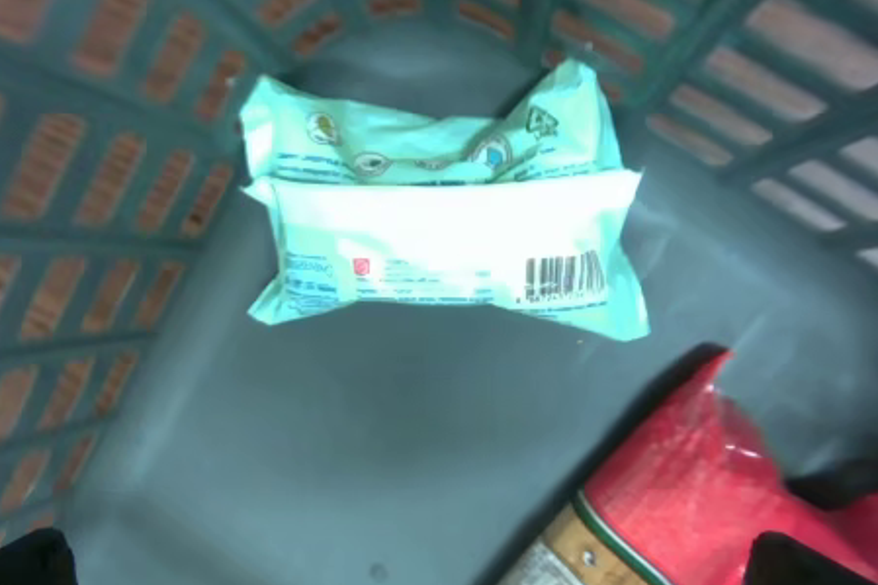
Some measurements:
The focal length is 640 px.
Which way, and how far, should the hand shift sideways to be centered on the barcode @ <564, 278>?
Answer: Right: 4.8 centimetres.
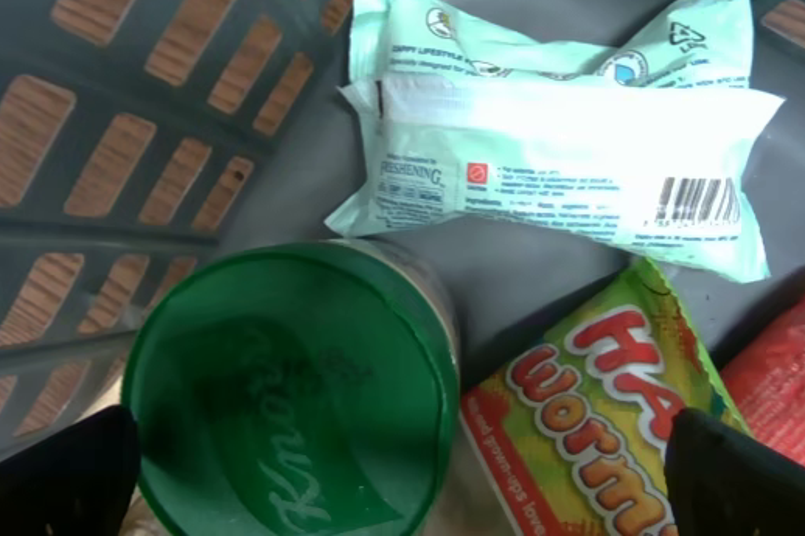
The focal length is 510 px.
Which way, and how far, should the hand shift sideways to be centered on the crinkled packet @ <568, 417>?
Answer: Right: 4.3 centimetres.
